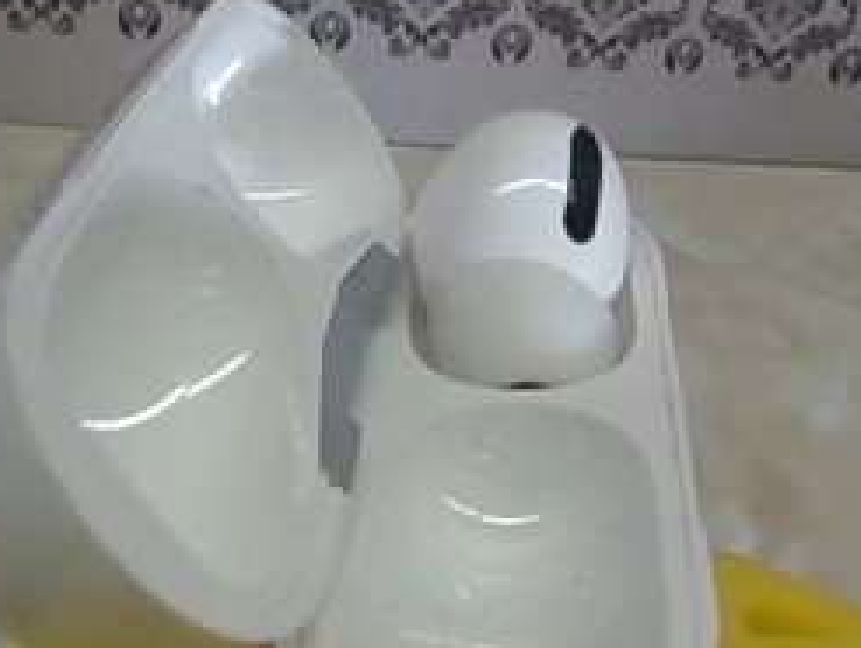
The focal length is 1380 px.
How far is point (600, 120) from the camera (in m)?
0.48
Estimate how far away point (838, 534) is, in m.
0.36
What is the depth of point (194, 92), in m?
0.09
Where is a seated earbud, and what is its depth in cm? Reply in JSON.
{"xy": [523, 211], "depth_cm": 9.0}
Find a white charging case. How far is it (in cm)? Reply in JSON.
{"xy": [197, 453], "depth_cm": 6.6}
